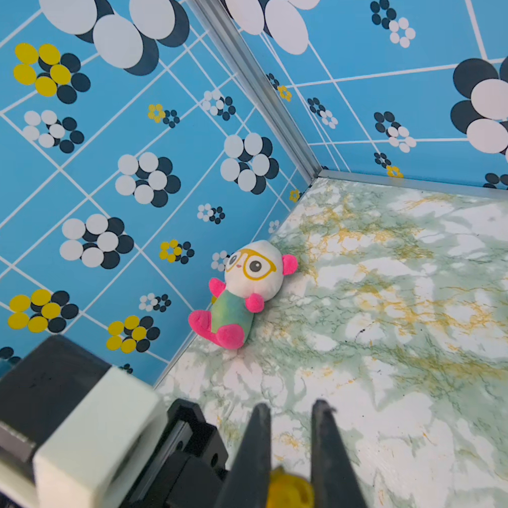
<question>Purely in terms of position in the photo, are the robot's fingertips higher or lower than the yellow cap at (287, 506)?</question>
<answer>higher</answer>
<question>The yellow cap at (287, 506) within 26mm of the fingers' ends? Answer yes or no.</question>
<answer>no</answer>
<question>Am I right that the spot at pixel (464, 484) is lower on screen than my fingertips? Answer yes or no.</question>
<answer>yes</answer>
